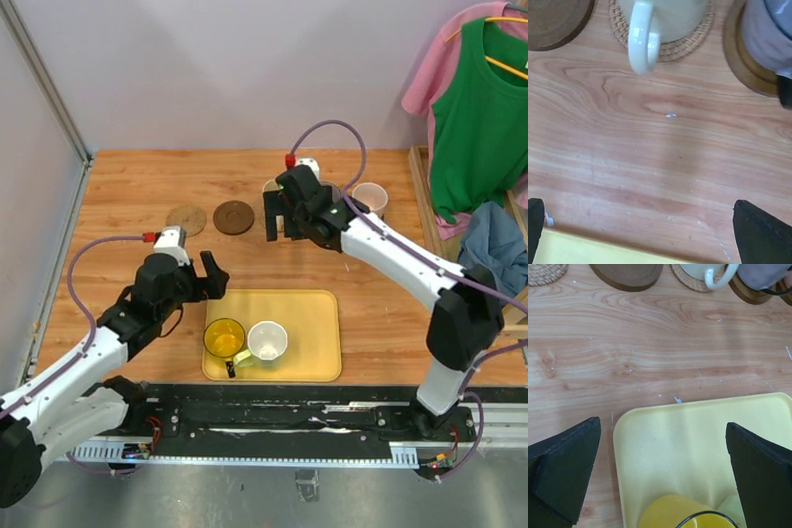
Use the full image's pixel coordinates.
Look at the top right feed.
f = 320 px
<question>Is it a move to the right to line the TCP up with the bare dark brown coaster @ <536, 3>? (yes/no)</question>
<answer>no</answer>
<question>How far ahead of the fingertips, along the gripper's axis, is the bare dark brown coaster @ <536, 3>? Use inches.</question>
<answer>9.0 in</answer>
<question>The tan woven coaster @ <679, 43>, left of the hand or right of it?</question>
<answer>right</answer>
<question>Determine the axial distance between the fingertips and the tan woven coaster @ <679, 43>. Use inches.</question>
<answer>7.6 in</answer>
